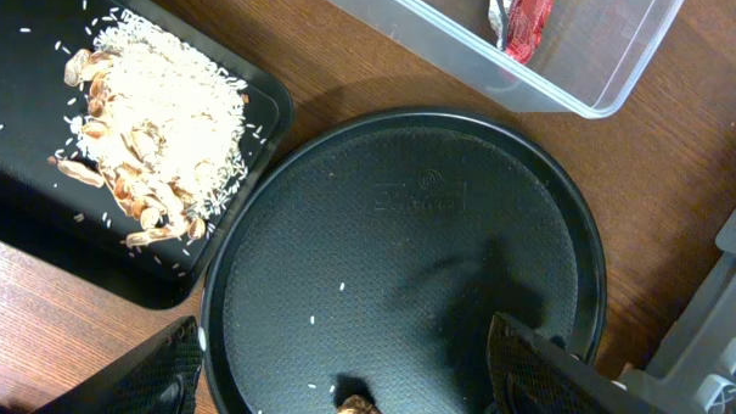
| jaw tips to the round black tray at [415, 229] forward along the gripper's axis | 0.227 m |
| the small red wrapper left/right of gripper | Right |
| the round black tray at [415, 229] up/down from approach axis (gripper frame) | Down 0.106 m |
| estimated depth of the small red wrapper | 0.312 m |
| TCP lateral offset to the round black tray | Right 0.059 m |
